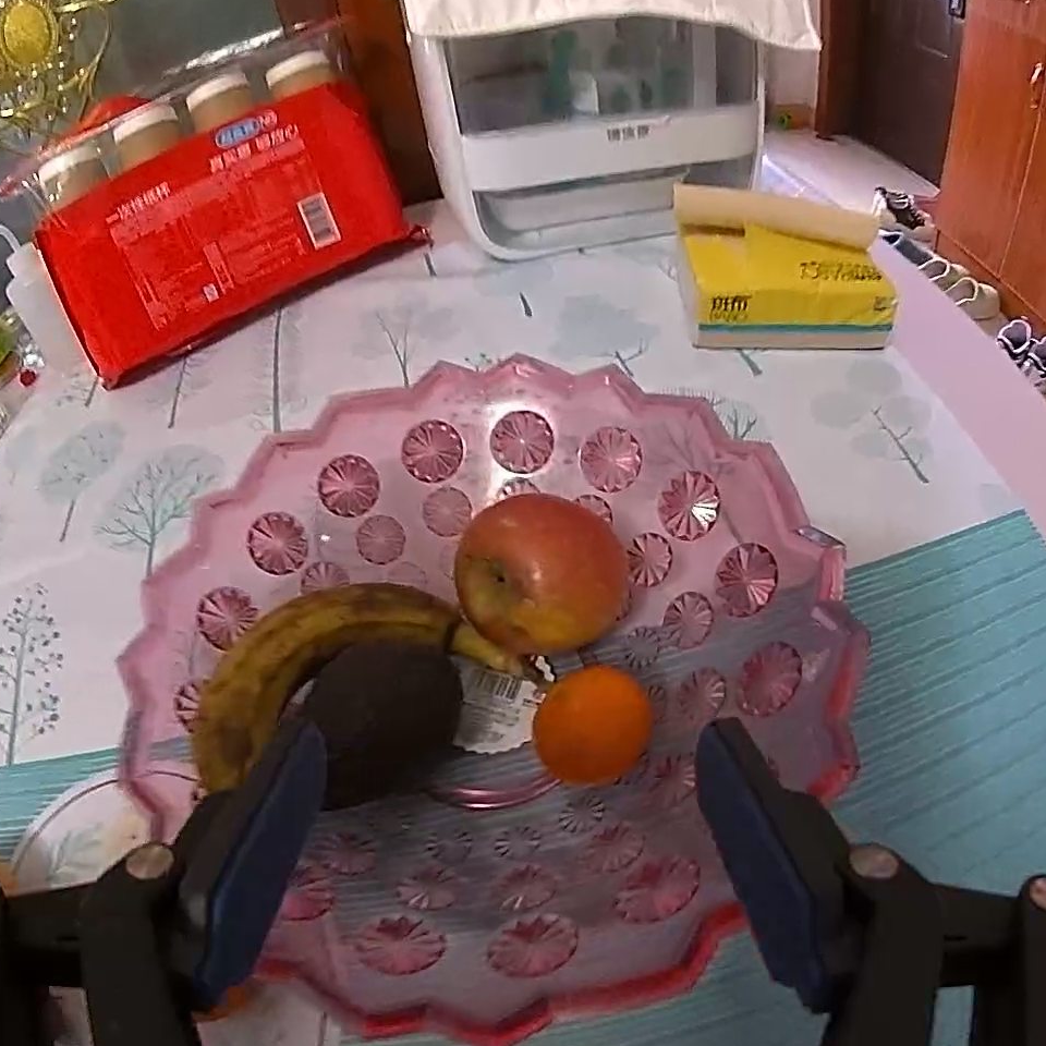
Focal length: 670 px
Can you work out the 3D position of the red apple relative to the camera? Please use x forward, y right, z up and give the numbers in centimetres.
24.7, 1.1, -1.4
Give three numbers, x, y, z, in centimetres: the position of the spotted banana relative to the camera, with axes x forward, y right, z up.
24.3, -8.5, -4.3
Relative to the camera, what is the 3D location of the dark avocado? Give three values in centimetres along the axes x forward, y right, z up.
22.6, -4.2, -5.8
